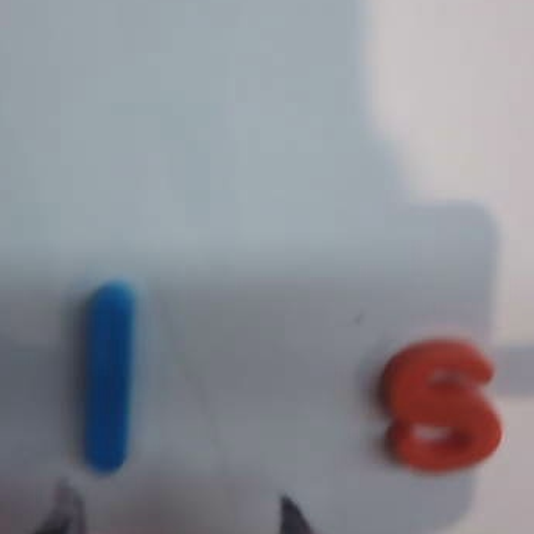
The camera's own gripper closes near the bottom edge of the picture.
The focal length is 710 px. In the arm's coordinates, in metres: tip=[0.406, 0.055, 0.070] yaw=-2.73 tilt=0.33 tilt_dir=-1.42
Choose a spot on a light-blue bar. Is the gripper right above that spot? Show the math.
Light-blue bar: pixel (106, 371)
Going straight down, the gripper lands at: (181, 403)
Gap right in the picture ≈ -0.013 m
Gap up in the picture ≈ 0.009 m
Picture right, in the arm's axes = (cos(yaw), sin(yaw)) = (cos(-2.73), sin(-2.73)) = (-0.916, -0.400)
Picture up, in the arm's axes = (-sin(yaw), cos(yaw)) = (0.400, -0.916)
Move = gap right · picture right + gap up · picture up = -0.013 · (-0.916, -0.400) + 0.009 · (0.400, -0.916) = (0.016, -0.003) m
Target = tip + move = (0.406, 0.055) + (0.016, -0.003) = (0.422, 0.052) m
Distance to move = √(0.016² + (-0.003)²) = 0.016 m
Lined up (within 0.02 m)? 0.016 < 0.02, so yes
